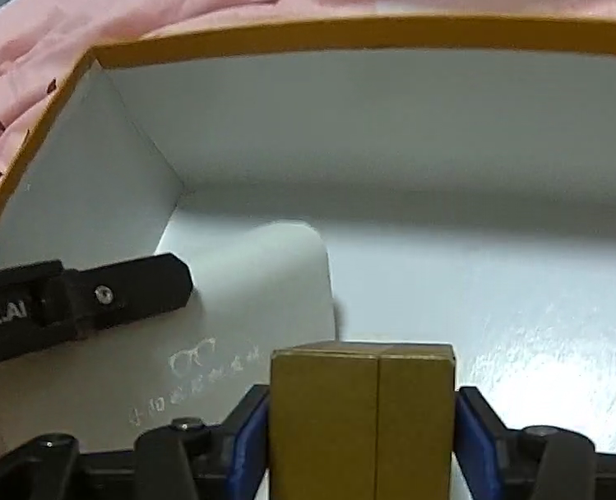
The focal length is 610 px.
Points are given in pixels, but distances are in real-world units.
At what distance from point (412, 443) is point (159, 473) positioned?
57 mm

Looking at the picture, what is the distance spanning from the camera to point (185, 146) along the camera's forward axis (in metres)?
0.331

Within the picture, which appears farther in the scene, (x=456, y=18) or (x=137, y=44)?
(x=137, y=44)

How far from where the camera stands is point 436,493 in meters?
0.118

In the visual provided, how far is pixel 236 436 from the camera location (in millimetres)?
107

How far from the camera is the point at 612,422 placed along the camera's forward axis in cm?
22.4

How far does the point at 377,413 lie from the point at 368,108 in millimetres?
174

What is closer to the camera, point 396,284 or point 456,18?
point 456,18

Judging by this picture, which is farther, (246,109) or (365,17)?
(246,109)

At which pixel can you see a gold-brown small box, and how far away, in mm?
[361,441], 120 mm

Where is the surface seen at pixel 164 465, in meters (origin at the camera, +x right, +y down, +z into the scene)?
(-0.021, 0.031, 0.085)

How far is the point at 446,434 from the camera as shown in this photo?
0.119 metres

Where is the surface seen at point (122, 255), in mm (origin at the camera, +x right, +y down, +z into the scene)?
(-102, 3, 327)

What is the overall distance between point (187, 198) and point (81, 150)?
3.37 inches

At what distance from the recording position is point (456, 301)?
277 mm

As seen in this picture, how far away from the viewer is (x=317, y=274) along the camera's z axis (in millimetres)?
236

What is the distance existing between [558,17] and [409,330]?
0.498ft

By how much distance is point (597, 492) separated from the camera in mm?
81

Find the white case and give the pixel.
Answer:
(254,309)
